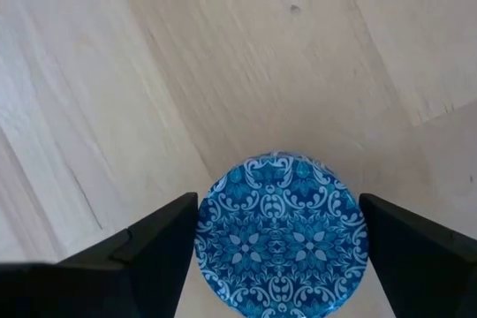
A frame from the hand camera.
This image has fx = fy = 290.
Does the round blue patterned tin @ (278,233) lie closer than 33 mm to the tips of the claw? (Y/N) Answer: Y
